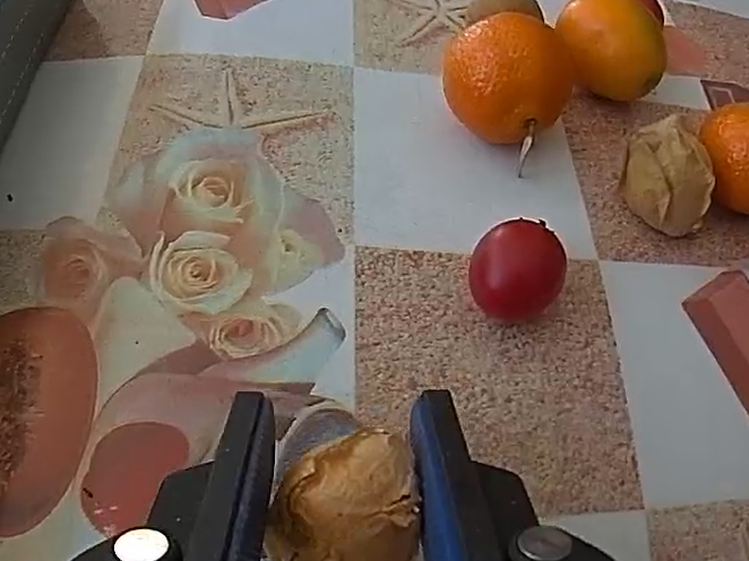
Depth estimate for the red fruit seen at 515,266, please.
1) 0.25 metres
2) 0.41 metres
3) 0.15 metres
3
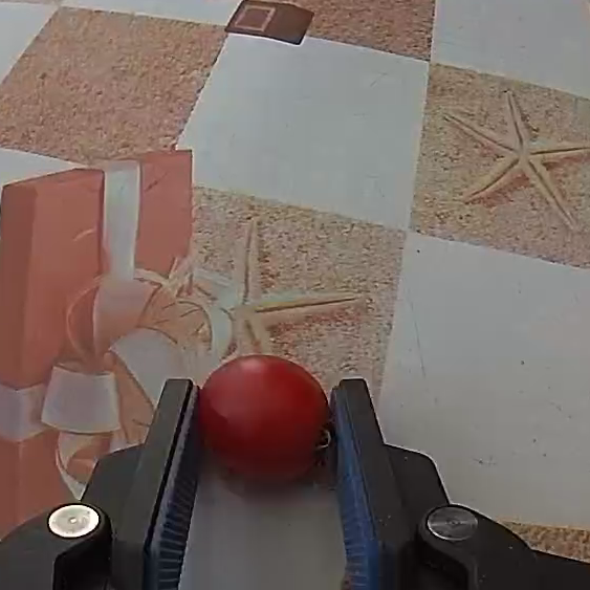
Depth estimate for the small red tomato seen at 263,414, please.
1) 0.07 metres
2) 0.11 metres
2
